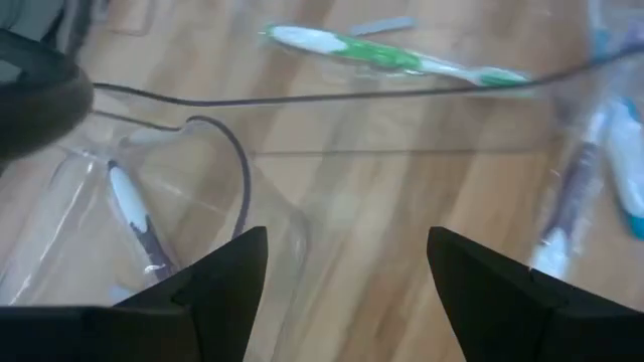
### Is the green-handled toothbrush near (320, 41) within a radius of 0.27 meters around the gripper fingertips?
Yes.

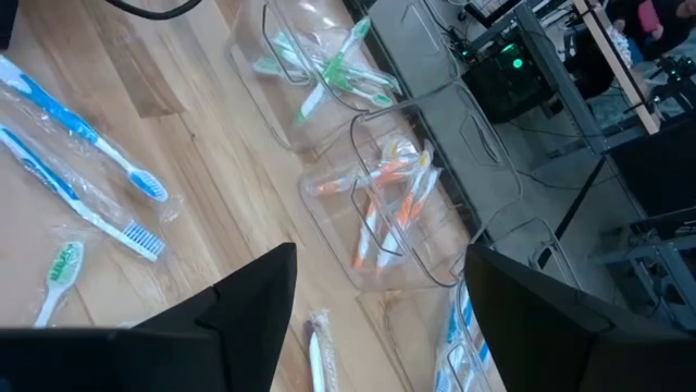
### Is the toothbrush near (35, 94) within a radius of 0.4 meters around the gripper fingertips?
Yes.

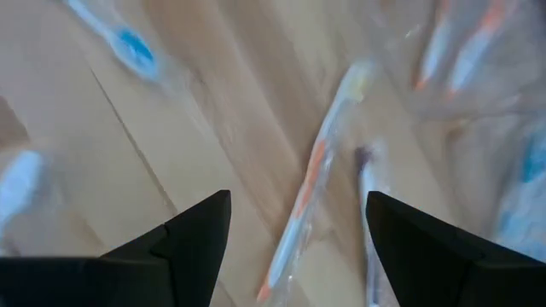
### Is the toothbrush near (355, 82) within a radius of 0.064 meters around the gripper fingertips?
No.

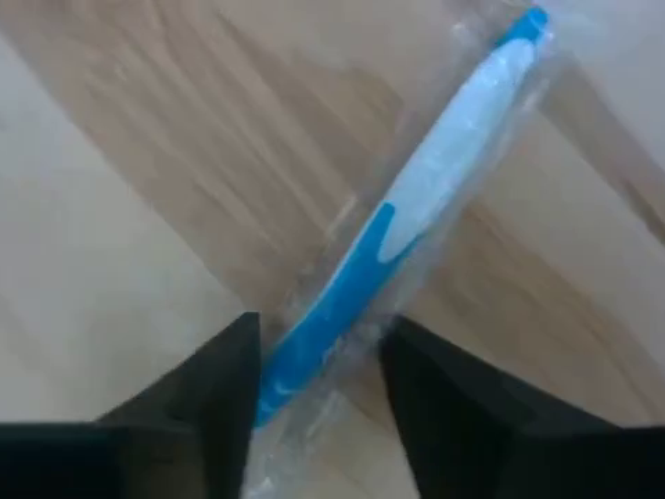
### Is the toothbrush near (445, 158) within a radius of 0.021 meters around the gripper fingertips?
No.

